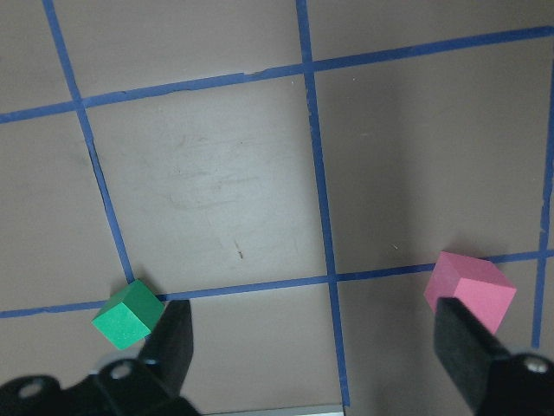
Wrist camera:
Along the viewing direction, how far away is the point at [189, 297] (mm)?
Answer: 489 millimeters.
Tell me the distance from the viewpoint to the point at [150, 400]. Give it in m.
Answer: 0.083 meters.
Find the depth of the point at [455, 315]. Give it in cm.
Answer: 12.8 centimeters.
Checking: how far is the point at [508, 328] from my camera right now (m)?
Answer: 0.489 meters.
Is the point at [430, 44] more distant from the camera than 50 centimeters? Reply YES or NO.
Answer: NO.
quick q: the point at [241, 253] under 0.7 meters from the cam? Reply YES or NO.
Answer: YES.
